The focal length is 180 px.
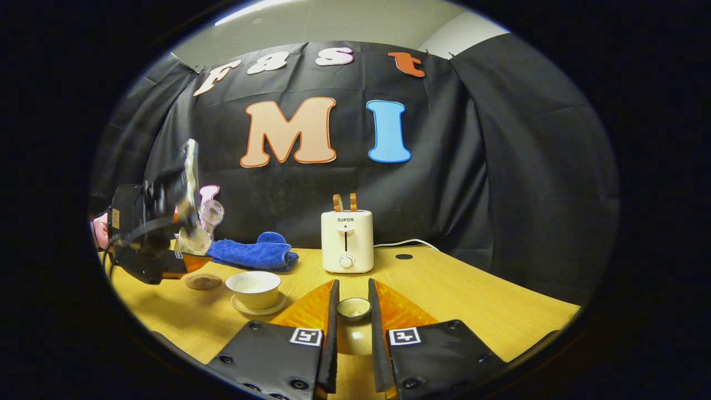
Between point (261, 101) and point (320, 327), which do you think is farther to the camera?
point (261, 101)

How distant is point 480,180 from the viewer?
0.575 m

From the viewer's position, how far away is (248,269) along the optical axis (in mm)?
389

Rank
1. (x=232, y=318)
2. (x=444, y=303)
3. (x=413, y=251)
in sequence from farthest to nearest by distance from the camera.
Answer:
(x=413, y=251) > (x=444, y=303) > (x=232, y=318)

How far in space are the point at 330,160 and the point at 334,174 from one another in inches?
2.40

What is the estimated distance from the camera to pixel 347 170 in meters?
0.653

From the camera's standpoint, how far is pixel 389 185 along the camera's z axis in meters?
0.652

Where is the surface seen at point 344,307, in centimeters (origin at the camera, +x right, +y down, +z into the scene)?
(-0.8, 8.4, 10.9)

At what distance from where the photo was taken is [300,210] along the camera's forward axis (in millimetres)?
670

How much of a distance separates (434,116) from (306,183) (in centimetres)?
63.5

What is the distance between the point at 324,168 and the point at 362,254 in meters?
0.396

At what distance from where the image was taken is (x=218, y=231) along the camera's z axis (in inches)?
24.55

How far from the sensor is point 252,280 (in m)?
0.235

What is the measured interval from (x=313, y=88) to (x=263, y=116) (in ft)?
0.861

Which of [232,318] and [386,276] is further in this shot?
[386,276]

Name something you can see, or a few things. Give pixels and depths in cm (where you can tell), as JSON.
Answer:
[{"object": "brown round coaster", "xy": [203, 280]}, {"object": "small teacup lid", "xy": [353, 308], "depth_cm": 10.9}, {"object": "bottle", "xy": [201, 228]}, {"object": "cream toaster", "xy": [347, 241], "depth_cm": 40.5}, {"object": "wooden table", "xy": [472, 299], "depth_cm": 21.8}, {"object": "blue cloth", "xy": [253, 253], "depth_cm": 43.6}]

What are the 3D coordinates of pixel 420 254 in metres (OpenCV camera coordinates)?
(0.215, 0.187, 0.550)

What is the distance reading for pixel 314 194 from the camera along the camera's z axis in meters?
0.658
